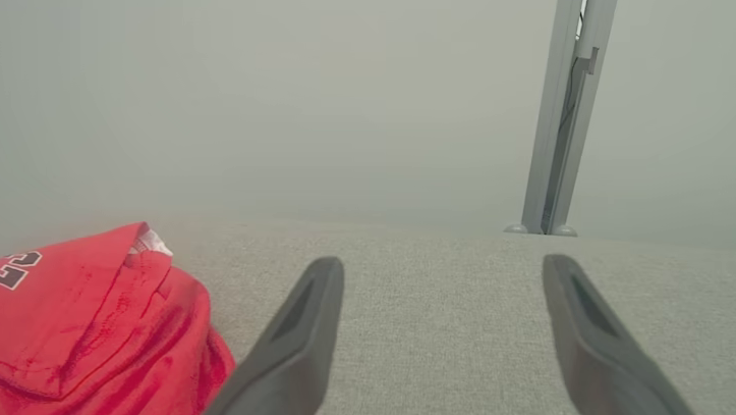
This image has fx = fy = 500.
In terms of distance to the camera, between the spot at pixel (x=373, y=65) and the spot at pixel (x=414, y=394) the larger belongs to the spot at pixel (x=373, y=65).
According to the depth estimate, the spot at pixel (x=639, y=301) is 33.7 cm from the camera.
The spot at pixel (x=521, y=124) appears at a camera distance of 67.6 cm.
